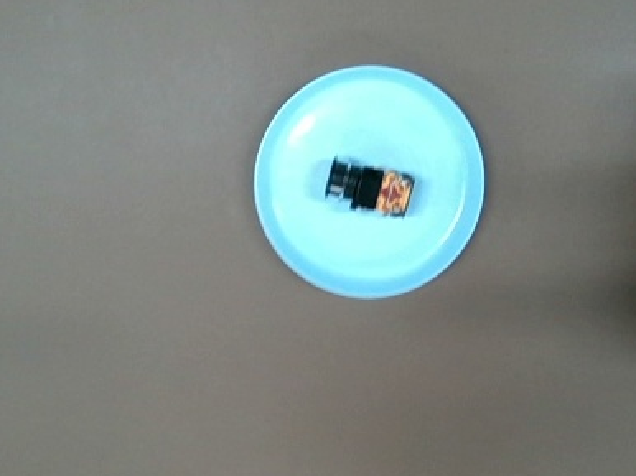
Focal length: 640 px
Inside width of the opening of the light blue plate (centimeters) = 17.1
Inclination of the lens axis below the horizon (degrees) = 80
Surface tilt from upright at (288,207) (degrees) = 83
